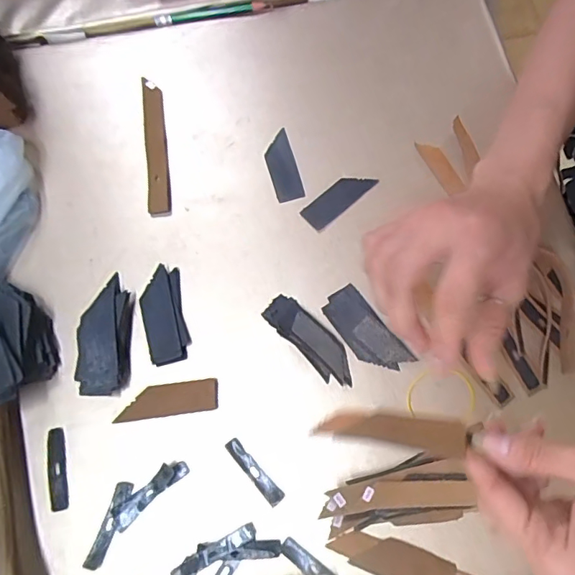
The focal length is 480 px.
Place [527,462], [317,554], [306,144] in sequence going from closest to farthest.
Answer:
[527,462] → [317,554] → [306,144]

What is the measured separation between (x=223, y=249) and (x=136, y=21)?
0.240 meters

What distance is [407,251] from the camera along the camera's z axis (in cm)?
24.2

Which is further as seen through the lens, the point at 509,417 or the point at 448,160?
the point at 448,160

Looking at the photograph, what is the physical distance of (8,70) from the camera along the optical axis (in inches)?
17.80

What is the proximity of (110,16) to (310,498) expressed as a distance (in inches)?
17.50

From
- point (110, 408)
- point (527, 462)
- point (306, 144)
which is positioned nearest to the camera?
point (527, 462)

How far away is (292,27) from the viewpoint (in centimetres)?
44.7

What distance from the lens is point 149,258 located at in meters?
0.396

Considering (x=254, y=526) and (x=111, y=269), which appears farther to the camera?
(x=111, y=269)

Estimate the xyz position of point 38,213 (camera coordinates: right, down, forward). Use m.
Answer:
(-0.183, -0.057, 0.412)

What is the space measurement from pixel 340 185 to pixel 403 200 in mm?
53

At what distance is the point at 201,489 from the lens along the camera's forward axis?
344mm

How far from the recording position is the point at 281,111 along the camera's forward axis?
1.382ft

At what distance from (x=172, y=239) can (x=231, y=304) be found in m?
0.072

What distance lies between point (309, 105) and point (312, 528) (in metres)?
0.333

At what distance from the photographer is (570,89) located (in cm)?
28.7

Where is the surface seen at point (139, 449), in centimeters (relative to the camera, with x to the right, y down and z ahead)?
(-9.5, 11.0, 35.5)

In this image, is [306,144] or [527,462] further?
[306,144]

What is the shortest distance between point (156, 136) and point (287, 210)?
0.130 metres

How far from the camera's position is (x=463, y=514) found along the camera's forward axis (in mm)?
312

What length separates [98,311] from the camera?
1.241ft

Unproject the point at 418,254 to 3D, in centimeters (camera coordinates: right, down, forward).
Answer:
(6.8, -1.7, 23.8)
